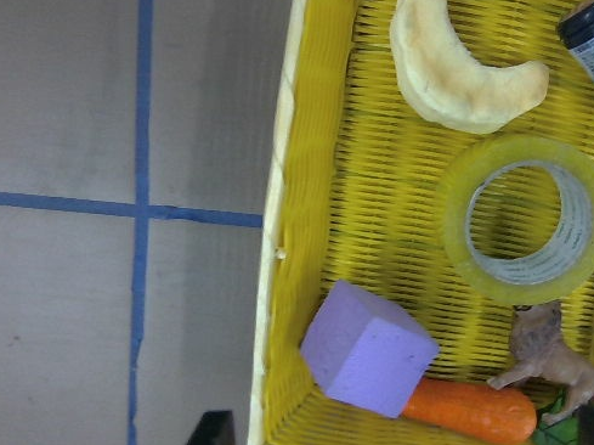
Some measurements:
As seen in the picture, which way should the gripper move horizontally to close the gap between itself and the roll?
Right.
The yellow woven basket at (351, 215) is fixed in place; which horizontal direction should the roll be shifted to reach it?
Left.
Looking at this image, if the gripper moves 12cm forward, will the fingertips stop short of the roll?
Yes.
If the gripper travels 40cm the way it's pointing, do its fingertips pass the point level with the yellow woven basket at (351, 215)?
Yes.
For the gripper to avoid the yellow woven basket at (351, 215), is the correct image-space direction down or up?
Down.
